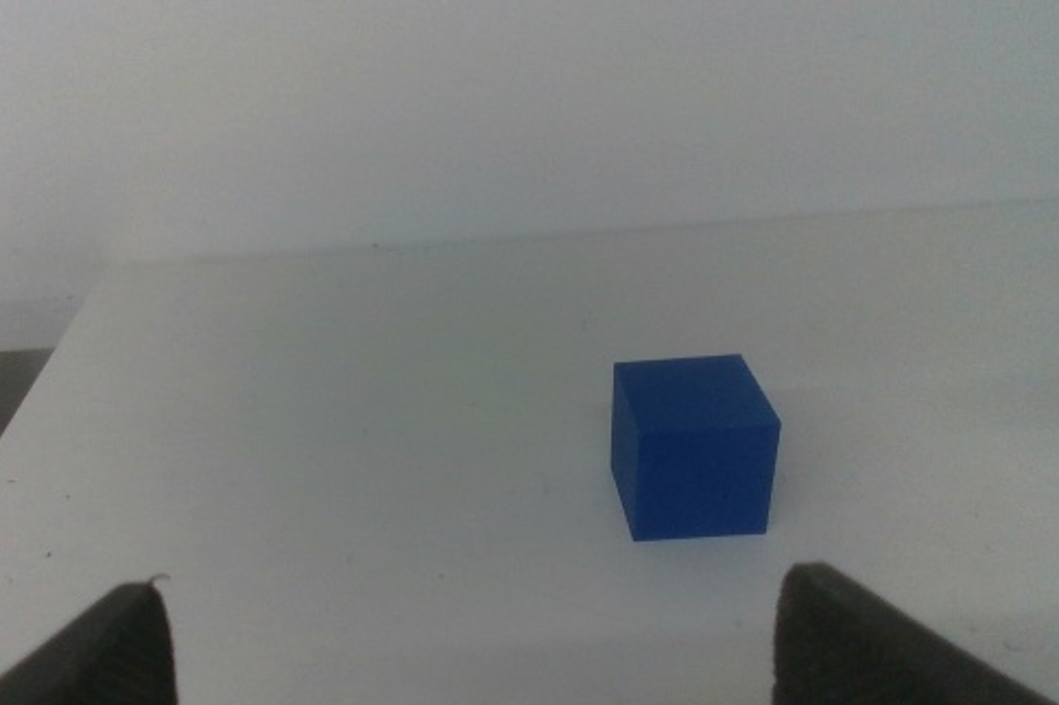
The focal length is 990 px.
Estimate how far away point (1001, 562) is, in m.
0.352
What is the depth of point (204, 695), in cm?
32.0
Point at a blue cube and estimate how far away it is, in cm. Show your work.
Position in the image: (695, 424)
Edge pixels: (690, 360), (700, 536)
Span in the image = √((700 - 690)² + (536 - 360)²) = 176 px
Actual span ≈ 6.8 cm
Depth = focal length · actual span / span in the image = 990 · 6.8 / 176 = 38.2 cm
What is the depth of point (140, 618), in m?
0.108
